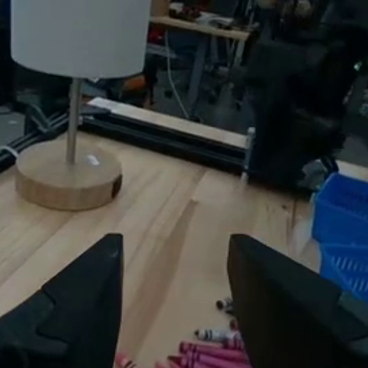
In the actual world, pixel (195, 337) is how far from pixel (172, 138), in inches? 16.5 inches
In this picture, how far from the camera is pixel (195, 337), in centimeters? 39.8 centimeters
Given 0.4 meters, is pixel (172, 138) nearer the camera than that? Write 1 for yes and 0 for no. 0
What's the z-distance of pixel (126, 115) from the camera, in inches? 33.2 inches
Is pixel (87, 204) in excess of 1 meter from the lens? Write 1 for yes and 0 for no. 0
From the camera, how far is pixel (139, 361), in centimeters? 36.1 centimeters
